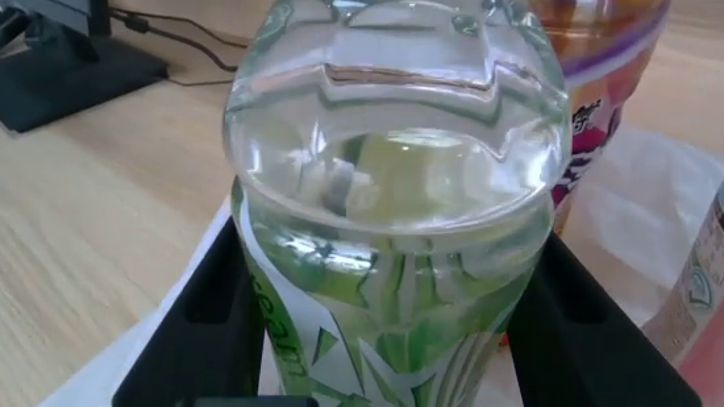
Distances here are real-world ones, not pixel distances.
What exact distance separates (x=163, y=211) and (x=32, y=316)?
10.7 centimetres

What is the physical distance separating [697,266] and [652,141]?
0.130 meters

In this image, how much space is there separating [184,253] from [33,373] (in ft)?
0.347

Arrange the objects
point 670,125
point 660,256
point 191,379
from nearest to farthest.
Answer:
point 191,379
point 660,256
point 670,125

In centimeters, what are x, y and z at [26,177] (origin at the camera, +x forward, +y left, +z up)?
(38.3, 29.9, 2.3)

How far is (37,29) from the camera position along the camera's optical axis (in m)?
0.624

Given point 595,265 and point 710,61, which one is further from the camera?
point 710,61

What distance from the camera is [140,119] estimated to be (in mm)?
448

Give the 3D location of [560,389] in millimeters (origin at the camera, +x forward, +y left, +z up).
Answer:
(76, -34, -32)

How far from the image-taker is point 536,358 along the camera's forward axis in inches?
3.45

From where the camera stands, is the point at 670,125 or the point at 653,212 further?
the point at 670,125

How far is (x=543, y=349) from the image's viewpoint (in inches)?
3.30

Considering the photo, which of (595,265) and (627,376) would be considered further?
(595,265)

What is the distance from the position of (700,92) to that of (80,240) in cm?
48.1

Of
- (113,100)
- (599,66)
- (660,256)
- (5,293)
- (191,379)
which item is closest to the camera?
(191,379)

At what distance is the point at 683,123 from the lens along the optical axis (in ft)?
1.189

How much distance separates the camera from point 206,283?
8.6cm

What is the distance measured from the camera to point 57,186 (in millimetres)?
369

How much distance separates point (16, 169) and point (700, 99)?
0.584 m

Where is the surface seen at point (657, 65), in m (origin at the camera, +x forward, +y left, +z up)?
(0.350, -0.231, 0.108)

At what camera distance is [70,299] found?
277mm

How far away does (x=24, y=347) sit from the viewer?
0.253 meters

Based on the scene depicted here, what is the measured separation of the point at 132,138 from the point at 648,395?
450 mm
